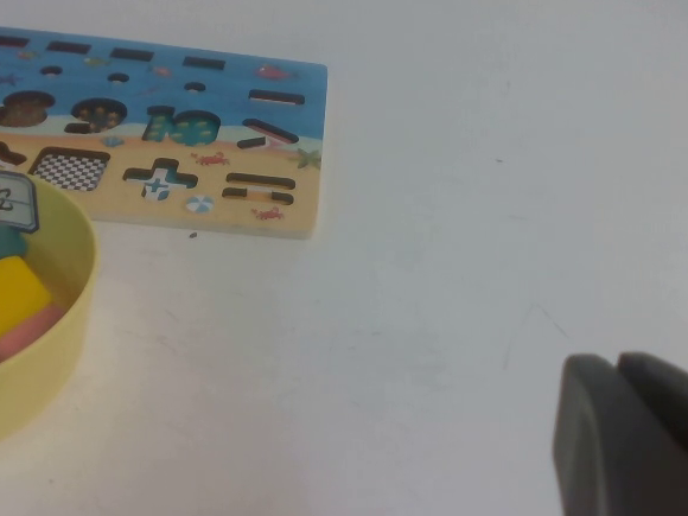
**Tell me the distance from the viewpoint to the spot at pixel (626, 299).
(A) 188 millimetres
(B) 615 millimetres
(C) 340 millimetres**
(C) 340 millimetres

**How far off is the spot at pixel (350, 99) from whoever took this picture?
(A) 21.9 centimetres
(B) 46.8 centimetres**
(B) 46.8 centimetres

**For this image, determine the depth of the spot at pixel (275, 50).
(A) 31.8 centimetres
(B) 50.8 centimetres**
(B) 50.8 centimetres

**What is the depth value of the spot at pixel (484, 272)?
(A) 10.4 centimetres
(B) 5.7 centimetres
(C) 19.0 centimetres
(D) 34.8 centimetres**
(D) 34.8 centimetres

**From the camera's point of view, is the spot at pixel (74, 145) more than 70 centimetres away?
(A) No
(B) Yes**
(A) No

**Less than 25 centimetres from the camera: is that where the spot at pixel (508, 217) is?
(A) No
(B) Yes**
(A) No

